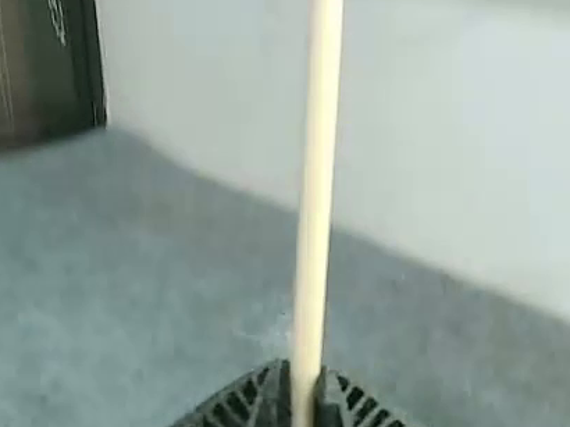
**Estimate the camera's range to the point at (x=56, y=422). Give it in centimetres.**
35.0 cm.

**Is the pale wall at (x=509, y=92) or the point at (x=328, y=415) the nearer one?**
I'd say the point at (x=328, y=415).

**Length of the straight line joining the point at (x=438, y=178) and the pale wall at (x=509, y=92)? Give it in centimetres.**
Just about 9.0 cm.

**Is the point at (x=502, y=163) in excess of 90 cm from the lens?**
no

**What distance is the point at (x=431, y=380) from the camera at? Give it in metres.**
It's about 0.390 m away.

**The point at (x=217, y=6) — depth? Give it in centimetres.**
Approximately 59.9 cm.

